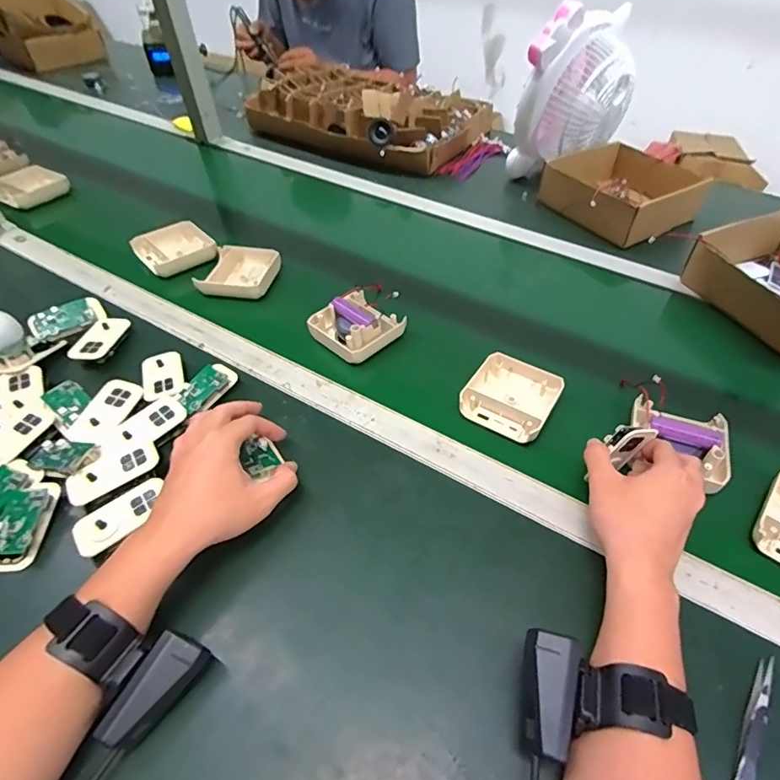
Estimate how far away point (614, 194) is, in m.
0.801
